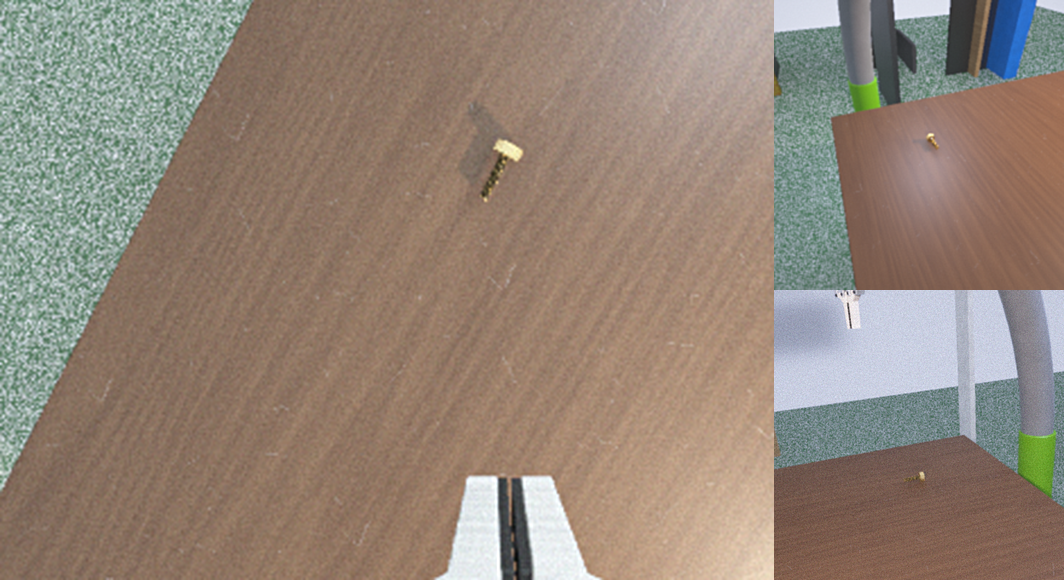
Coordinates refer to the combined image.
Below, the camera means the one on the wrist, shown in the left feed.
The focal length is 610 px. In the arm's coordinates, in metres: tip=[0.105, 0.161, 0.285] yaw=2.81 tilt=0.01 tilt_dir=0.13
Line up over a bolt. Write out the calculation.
Bolt: pixel (501, 164)
Where the gripper would land: (499, 305)
Offset right in the image: about 0.002 m
Offset up in the image: about 0.099 m
Image right, in the arm's axes = (cos(yaw), sin(yaw)) = (cos(2.81), sin(2.81)) = (-0.946, 0.326)
Image up, in the arm's axes = (-sin(yaw), cos(yaw)) = (-0.326, -0.946)
Move = offset right * image right + offset up * image up = 0.002 * (-0.946, 0.326) + 0.099 * (-0.326, -0.946) = (-0.034, -0.093) m
Target = tip + move = (0.105, 0.161) + (-0.034, -0.093) = (0.071, 0.068) m
Distance to move = sqrt((-0.034)^2 + (-0.093)^2) = 0.099 m
Lined up before moving (within 0.02 m)? 0.099 >= 0.02, so no
